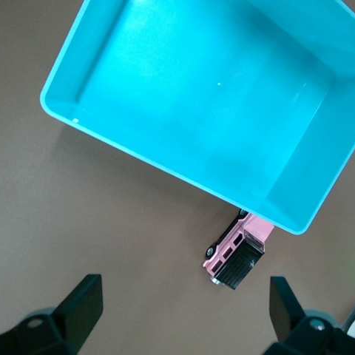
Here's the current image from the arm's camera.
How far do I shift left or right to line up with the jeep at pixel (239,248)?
right by 5.8 centimetres
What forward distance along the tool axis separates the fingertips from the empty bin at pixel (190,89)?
22.3 centimetres
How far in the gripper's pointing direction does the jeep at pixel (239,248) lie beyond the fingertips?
23.1 centimetres
